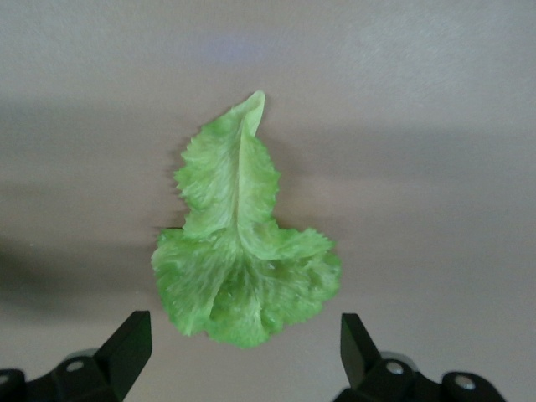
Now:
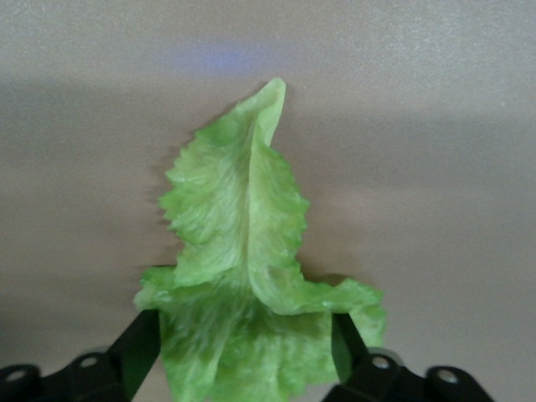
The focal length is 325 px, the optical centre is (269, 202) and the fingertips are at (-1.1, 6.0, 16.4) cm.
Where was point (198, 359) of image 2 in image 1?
[199, 297]
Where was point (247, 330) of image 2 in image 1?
[237, 278]
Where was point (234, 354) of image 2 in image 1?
[228, 297]
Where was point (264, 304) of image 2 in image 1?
[250, 253]
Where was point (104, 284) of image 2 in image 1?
[129, 241]
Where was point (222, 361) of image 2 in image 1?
[218, 302]
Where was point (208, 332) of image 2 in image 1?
[208, 276]
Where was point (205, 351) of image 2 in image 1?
[205, 290]
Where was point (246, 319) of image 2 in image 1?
[236, 269]
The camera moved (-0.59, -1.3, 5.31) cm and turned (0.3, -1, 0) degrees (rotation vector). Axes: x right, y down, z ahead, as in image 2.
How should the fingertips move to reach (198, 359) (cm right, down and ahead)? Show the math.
Match in image 1: (199, 297)
Lens distortion: small
Corrected for the turn = (199, 297) rotated by (-0.3, 1, 0) degrees = (205, 299)
Disparity in y = 299 - 359 = -60 px
Pixels from centre = 299 - 202 = 97 px
Depth = (focal length · move down - pixels from centre · move ahead) / disparity = (325 · (-1.3) - 97 · 5.31) / (-60) = (-422.5 - 515.07) / (-60) = -937.57 / (-60) = 15.6 cm
Right of the camera = (x - centre x) · depth / focal length = (198 - 269) · 15.6 / 325 = -3.4 cm
Down from the camera = (y - centre y) · depth / focal length = (359 - 202) · 15.6 / 325 = 7.5 cm
From the fingertips = (right, down, depth) - fingertips = (-3.4, 7.5, 15.6) - (-1.1, 6.0, 16.4) = (-2.3, 1.5, -0.8) cm
If I closed now, would that point be between the fingertips? maybe
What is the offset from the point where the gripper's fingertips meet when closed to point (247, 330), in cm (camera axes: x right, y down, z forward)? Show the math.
Match in image 1: (237, 278)
Lens distortion: small
Corrected for the turn = (237, 278) rotated by (-0.3, 1, 0) degrees = (243, 280)
Disparity in y = 280 - 330 = -50 px
Pixels from centre = 280 - 202 = 78 px
Depth = (focal length · move down - pixels from centre · move ahead) / disparity = (325 · (-1.3) - 78 · 5.31) / (-50) = (-422.5 - 414.18) / (-50) = -836.68 / (-50) = 16.7 cm
Right of the camera = (x - centre x) · depth / focal length = (247 - 269) · 16.7 / 325 = -1.1 cm
Down from the camera = (y - centre y) · depth / focal length = (330 - 202) · 16.7 / 325 = 6.6 cm
From the fingertips = (right, down, depth) - fingertips = (-1.1, 6.6, 16.7) - (-1.1, 6.0, 16.4) = (0.0, 0.6, 0.3) cm
If I closed now, would that point be between the fingertips? yes
